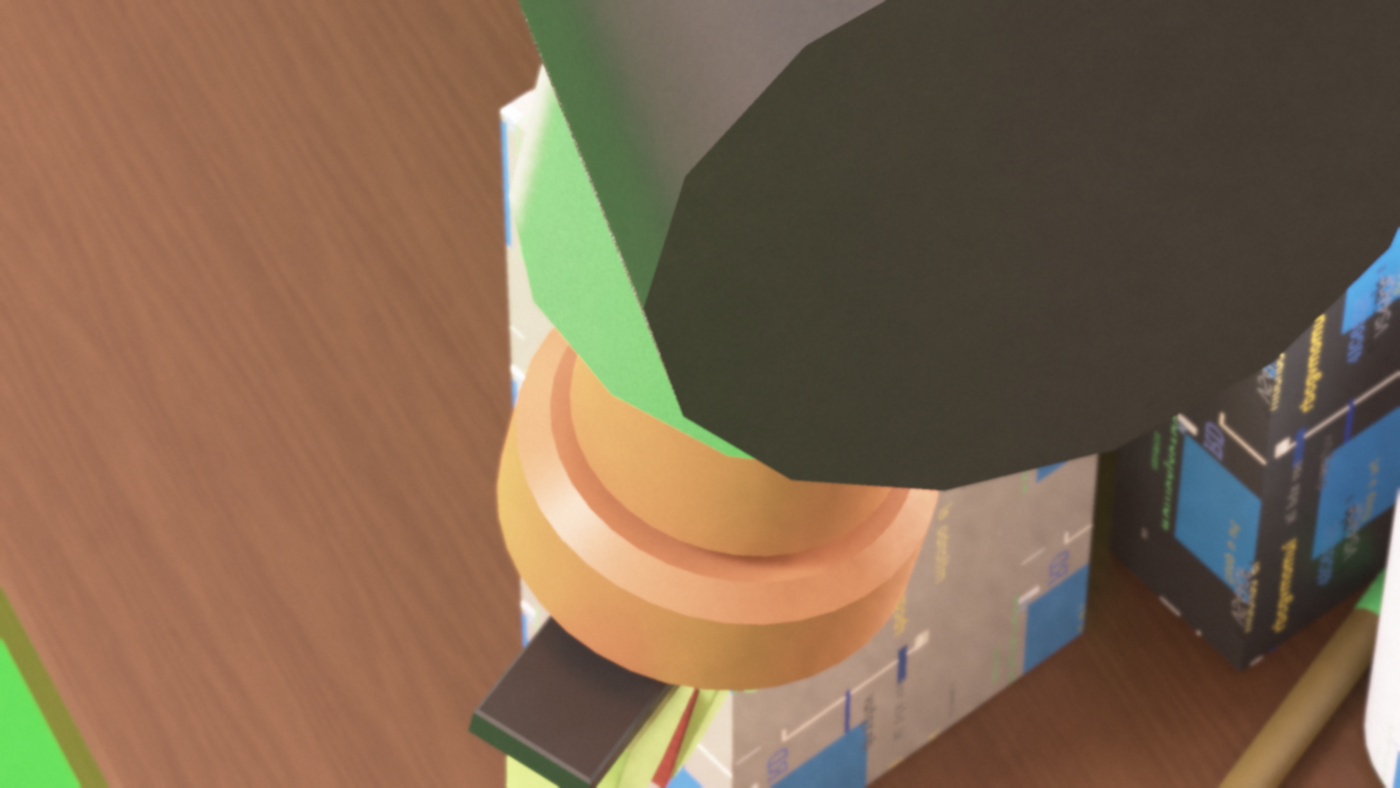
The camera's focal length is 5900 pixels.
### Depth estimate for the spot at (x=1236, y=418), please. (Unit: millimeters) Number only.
1128

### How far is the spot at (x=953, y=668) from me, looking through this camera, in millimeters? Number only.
1158

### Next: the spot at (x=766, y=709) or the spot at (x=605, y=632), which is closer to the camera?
spot at (x=605, y=632)

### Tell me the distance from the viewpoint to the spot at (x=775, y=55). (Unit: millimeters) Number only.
663

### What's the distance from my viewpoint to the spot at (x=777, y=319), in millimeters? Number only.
696

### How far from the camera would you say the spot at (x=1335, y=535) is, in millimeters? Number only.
1169

